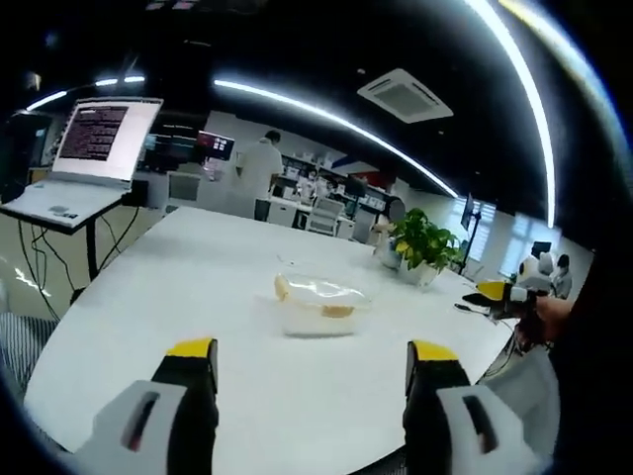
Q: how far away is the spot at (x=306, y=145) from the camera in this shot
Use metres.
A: 5.465 metres
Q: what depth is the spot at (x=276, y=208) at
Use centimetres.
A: 303.6 centimetres
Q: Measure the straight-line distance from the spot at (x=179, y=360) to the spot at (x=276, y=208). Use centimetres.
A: 306.6 centimetres
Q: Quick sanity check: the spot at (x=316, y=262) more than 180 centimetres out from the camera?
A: no
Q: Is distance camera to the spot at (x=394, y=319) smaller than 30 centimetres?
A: no
